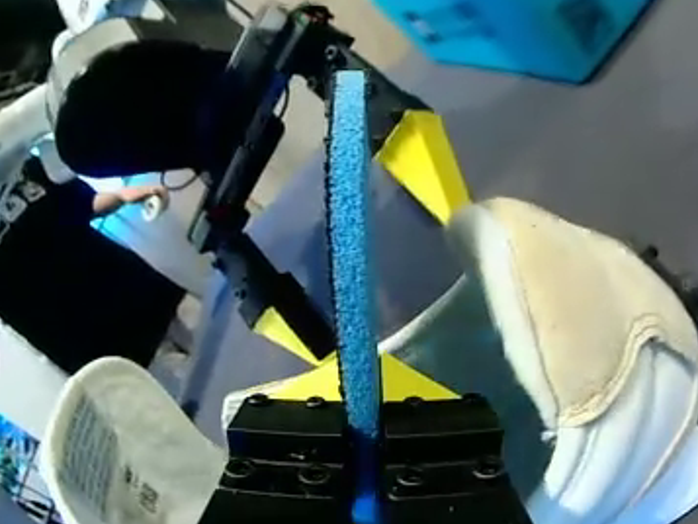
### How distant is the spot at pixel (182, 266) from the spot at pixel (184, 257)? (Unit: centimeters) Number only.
5.3

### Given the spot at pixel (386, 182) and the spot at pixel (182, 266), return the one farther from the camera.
spot at pixel (182, 266)

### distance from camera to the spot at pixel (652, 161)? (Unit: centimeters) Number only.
17.3

